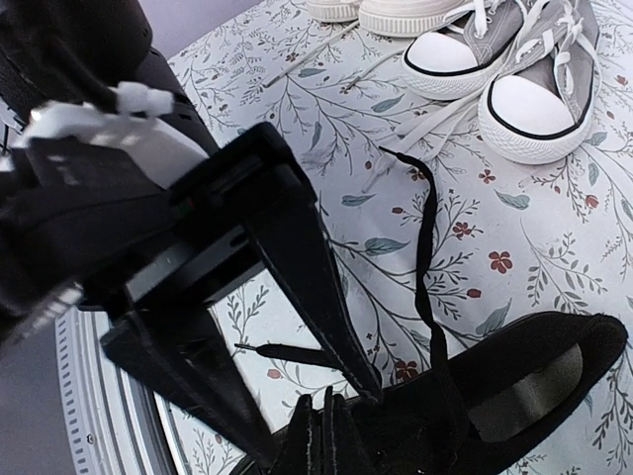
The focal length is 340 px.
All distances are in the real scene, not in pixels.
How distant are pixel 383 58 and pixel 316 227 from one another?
0.290m

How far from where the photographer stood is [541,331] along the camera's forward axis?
0.465 feet

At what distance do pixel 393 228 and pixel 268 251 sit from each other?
0.155m

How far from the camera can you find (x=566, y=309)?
176 mm

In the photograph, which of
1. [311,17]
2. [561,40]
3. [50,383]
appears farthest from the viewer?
[311,17]

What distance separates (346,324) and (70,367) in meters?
0.359

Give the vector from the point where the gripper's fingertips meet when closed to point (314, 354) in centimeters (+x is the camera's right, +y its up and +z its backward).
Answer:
(-0.4, -2.9, -12.7)

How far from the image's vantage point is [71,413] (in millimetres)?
262

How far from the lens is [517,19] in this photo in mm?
238

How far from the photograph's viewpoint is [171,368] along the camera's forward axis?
103 mm

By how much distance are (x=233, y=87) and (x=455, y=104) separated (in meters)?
0.268

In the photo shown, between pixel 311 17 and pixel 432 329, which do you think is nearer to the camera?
pixel 432 329

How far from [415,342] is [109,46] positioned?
224 millimetres

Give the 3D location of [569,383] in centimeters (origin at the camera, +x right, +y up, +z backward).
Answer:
(14.2, -8.4, -14.2)

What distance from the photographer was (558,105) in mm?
188

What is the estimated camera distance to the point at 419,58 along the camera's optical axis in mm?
252

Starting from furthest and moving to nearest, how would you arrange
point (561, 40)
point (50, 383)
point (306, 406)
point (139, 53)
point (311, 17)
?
1. point (311, 17)
2. point (50, 383)
3. point (561, 40)
4. point (139, 53)
5. point (306, 406)

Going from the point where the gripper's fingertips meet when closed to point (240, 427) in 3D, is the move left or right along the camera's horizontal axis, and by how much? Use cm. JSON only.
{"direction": "left", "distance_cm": 3.0}

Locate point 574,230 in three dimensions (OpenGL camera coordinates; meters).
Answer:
(0.182, 0.004, -0.193)

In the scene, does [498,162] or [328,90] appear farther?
[328,90]

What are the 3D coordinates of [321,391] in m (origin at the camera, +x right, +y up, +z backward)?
(0.003, -0.104, -0.208)

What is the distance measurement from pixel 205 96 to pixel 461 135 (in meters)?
0.319

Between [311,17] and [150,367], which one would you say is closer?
[150,367]

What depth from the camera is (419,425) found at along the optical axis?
0.139 metres

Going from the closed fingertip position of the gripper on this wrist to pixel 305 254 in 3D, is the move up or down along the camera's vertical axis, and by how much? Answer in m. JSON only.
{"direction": "up", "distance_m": 0.046}

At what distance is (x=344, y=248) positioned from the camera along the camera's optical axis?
0.809ft

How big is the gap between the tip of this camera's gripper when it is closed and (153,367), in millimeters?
60
